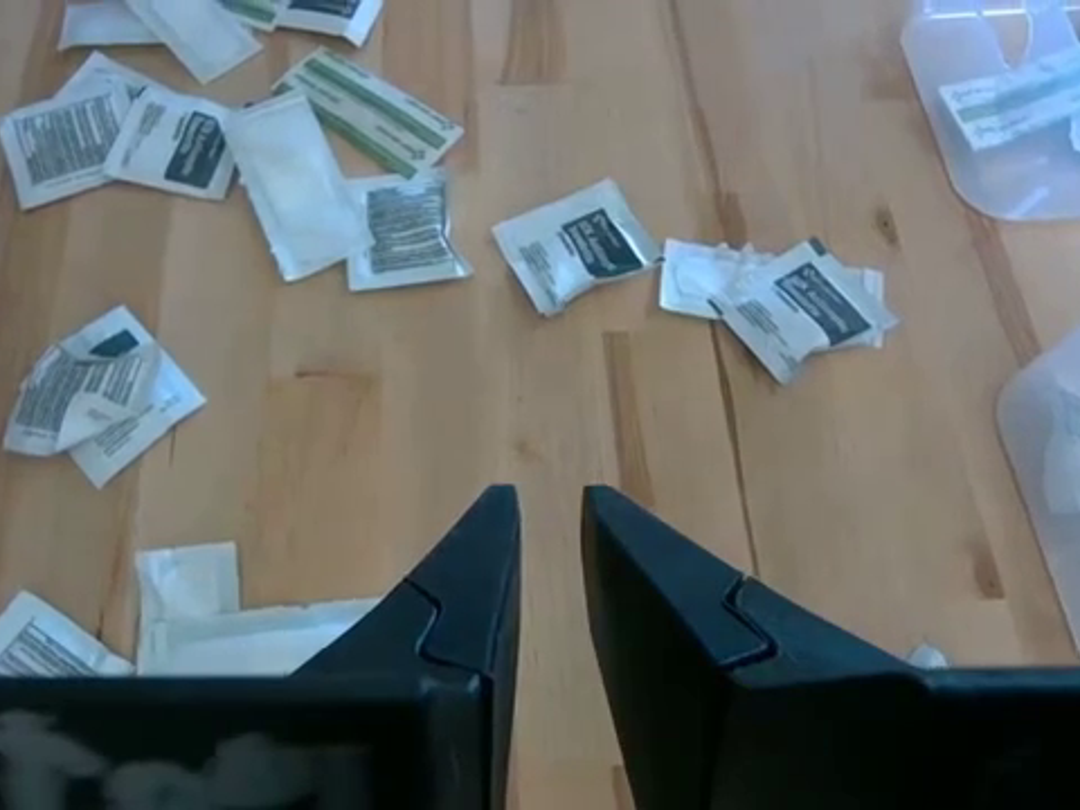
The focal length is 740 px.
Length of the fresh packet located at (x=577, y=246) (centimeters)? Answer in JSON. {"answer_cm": 5.8}
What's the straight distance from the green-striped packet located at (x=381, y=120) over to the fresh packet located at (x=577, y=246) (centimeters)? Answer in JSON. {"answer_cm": 10.8}
